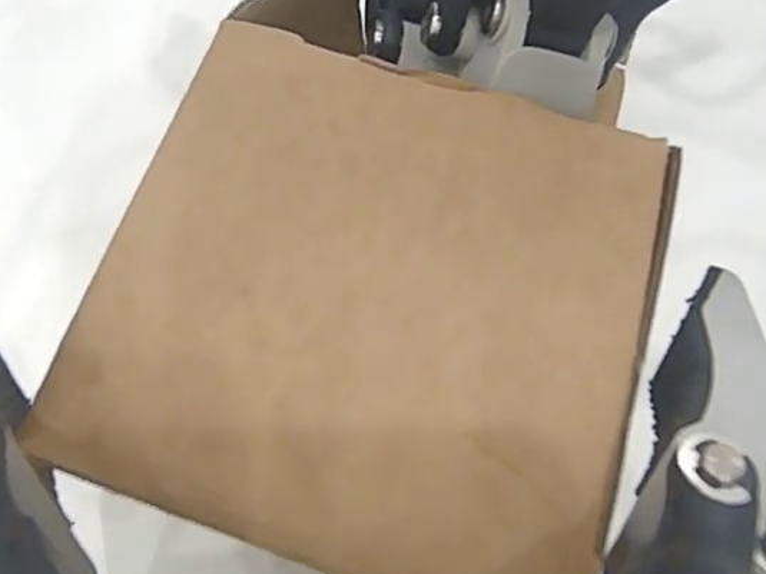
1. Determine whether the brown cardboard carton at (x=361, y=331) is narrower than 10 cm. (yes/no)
Yes.
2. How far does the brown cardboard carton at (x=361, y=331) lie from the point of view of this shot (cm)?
Approximately 10.0 cm.
